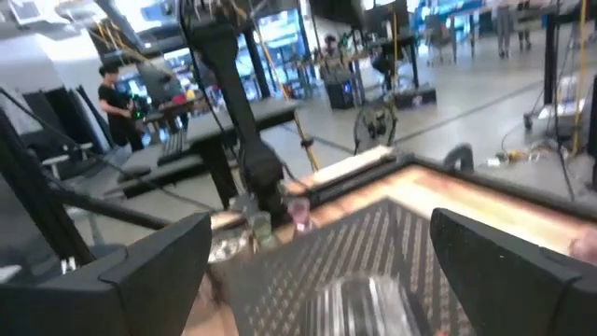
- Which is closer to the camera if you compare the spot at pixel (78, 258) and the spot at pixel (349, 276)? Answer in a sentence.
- The spot at pixel (349, 276) is nearer the lens.
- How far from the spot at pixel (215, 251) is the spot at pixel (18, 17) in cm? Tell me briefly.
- Roughly 539.9 centimeters in a straight line.
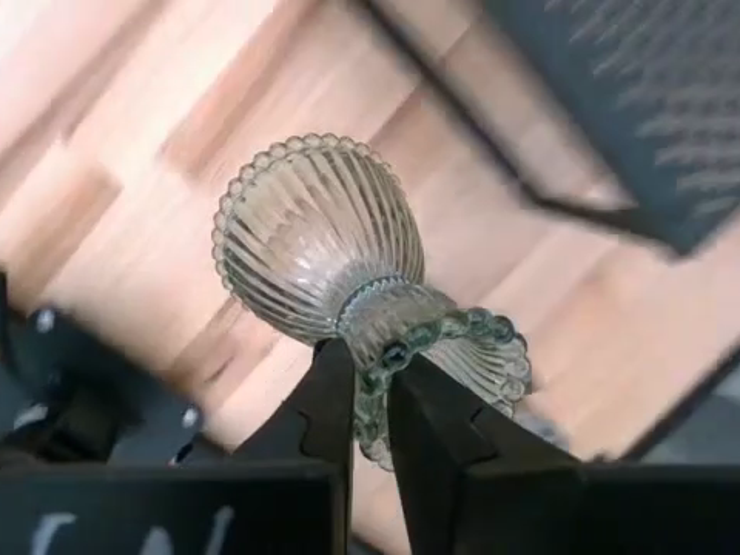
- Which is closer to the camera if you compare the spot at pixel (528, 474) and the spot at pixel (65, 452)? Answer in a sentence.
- The spot at pixel (528, 474) is nearer the lens.
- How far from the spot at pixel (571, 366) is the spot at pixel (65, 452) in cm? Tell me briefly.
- Roughly 34.7 centimeters in a straight line.
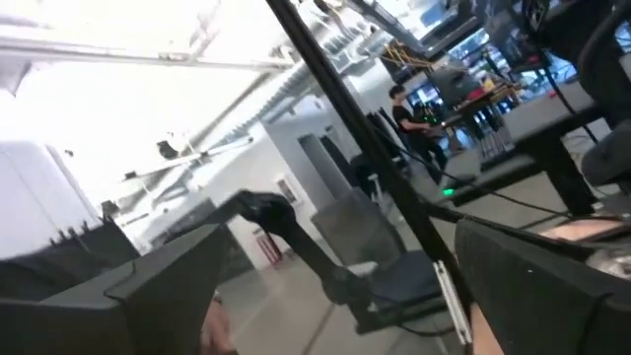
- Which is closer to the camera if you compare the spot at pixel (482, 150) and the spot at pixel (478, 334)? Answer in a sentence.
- The spot at pixel (478, 334) is nearer the lens.
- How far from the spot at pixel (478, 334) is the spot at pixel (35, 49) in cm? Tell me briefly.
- Roughly 275.6 centimeters in a straight line.
